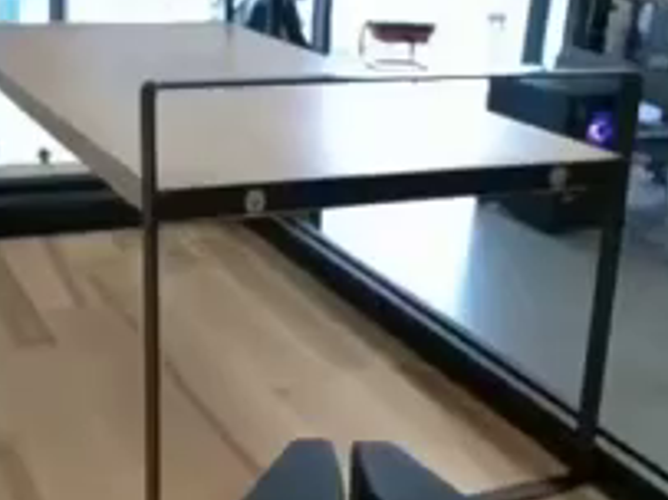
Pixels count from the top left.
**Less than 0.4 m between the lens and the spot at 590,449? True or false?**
False

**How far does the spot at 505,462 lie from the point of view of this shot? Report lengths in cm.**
About 48.9 cm.

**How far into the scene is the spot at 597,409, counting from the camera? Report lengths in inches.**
It's roughly 18.3 in from the lens.

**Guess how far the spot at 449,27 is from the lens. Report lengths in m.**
Maybe 4.572 m.

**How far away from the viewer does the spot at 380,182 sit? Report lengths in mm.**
Roughly 372 mm from the viewpoint.

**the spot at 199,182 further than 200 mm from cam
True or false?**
True

